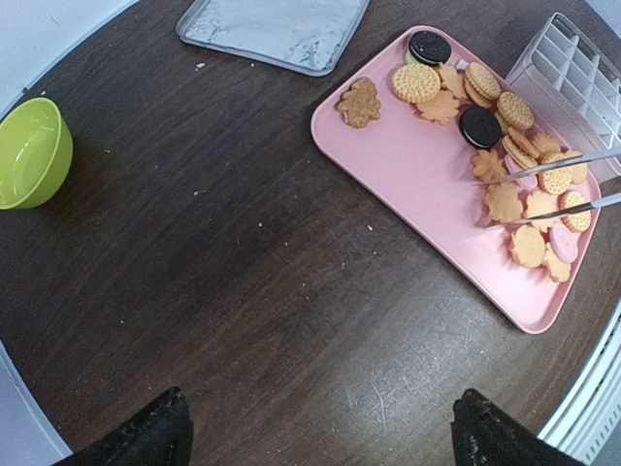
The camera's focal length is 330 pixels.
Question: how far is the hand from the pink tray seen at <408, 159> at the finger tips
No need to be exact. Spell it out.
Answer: twenty-four centimetres

